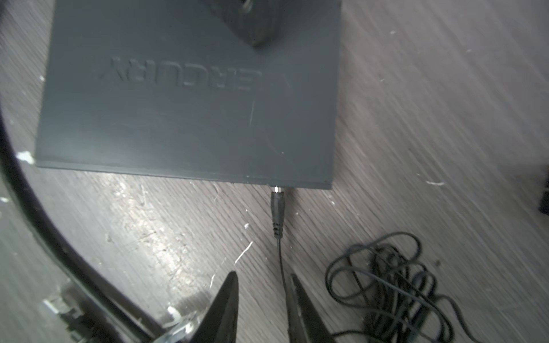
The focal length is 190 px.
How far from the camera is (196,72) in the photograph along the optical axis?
0.350 feet

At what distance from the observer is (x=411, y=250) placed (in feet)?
0.423

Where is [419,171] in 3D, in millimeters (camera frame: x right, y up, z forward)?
(107, 1, 132)

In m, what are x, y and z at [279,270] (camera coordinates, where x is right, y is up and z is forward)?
(0.011, -0.060, 0.127)

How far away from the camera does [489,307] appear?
129 mm

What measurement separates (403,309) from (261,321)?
0.302ft

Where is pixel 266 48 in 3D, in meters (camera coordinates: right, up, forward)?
(0.002, 0.065, 0.108)

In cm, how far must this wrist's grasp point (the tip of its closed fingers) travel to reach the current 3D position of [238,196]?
5.2

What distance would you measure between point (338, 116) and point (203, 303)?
147 mm

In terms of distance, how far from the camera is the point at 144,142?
0.342 feet

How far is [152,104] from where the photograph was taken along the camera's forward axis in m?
0.106

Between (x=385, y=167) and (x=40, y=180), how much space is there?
231 millimetres

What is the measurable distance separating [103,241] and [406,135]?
21.4 centimetres

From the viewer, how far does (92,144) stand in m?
0.103

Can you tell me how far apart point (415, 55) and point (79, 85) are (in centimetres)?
21.2

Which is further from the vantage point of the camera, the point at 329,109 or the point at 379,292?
the point at 379,292

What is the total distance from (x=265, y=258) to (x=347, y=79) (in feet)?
0.416

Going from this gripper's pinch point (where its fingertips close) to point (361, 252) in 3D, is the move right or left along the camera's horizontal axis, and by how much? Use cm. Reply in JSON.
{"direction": "right", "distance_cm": 6.6}

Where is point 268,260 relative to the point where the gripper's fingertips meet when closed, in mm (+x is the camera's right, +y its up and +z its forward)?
(4, -4, 32)

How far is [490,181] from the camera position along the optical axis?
0.434 ft

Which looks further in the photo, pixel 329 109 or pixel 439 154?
pixel 439 154

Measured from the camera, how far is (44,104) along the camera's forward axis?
103 millimetres

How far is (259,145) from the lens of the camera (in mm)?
105

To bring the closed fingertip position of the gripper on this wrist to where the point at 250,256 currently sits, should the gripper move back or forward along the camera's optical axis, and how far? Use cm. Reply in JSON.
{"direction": "forward", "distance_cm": 3.2}
